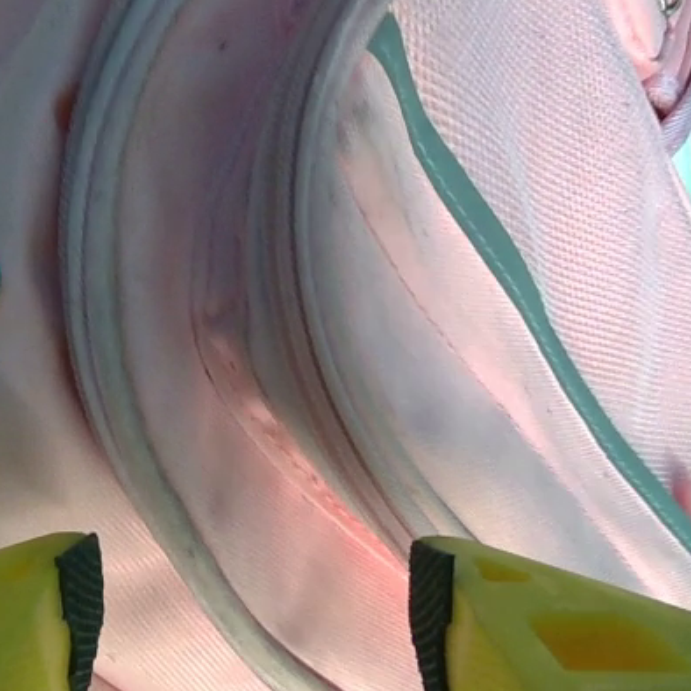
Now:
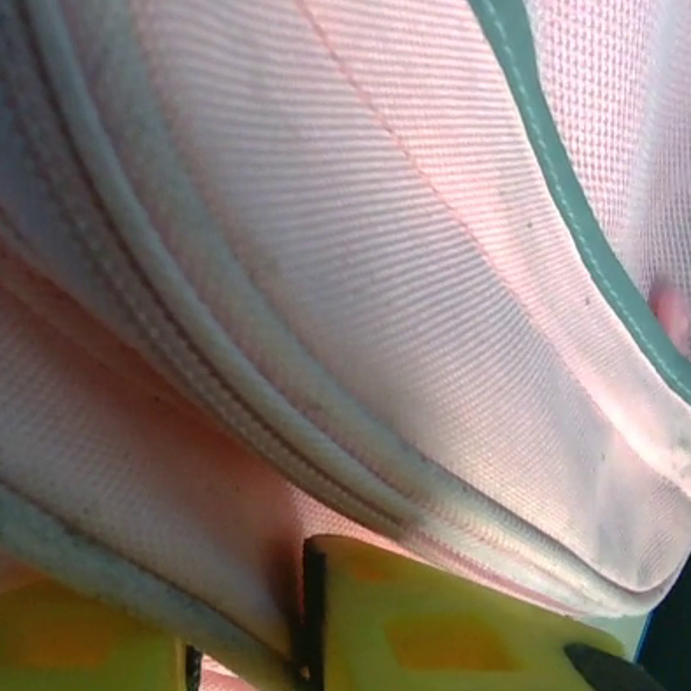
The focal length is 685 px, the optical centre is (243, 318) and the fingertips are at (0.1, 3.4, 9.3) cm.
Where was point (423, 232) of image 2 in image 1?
[476, 408]
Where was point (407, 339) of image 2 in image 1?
[466, 468]
